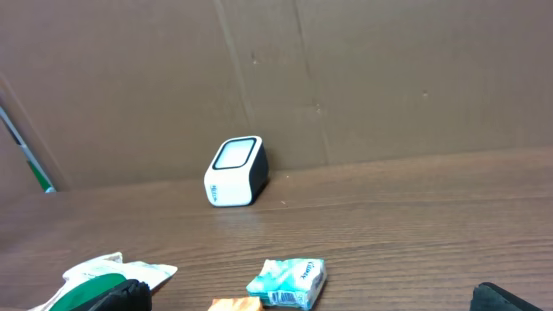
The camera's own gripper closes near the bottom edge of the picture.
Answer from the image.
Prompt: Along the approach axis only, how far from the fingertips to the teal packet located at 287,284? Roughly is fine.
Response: 18 cm

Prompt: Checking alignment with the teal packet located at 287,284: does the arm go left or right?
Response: left

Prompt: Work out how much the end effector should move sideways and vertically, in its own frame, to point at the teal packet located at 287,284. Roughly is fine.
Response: 3 cm to the left; 16 cm down

